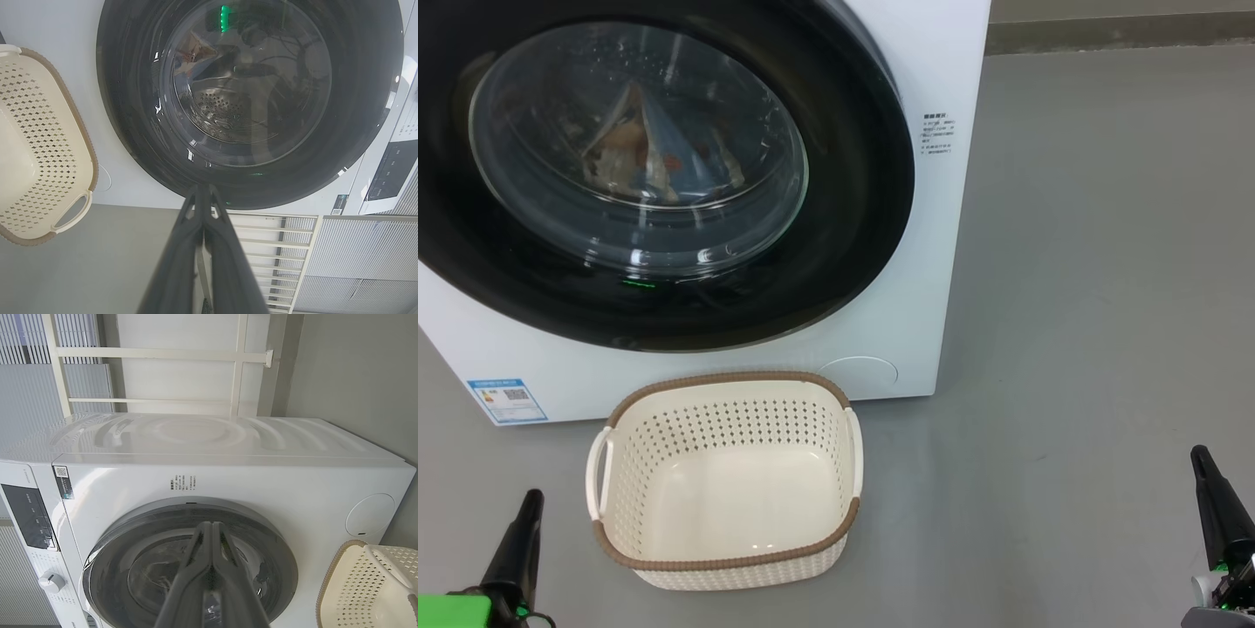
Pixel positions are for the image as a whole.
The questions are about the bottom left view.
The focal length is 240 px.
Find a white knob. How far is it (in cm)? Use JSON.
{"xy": [52, 582], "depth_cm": 49.0}
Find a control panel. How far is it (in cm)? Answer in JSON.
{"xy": [30, 515], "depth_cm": 42.9}
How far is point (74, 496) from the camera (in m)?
0.41
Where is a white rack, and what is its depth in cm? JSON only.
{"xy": [166, 354], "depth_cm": 78.2}
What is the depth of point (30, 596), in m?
1.36
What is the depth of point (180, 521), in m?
0.40
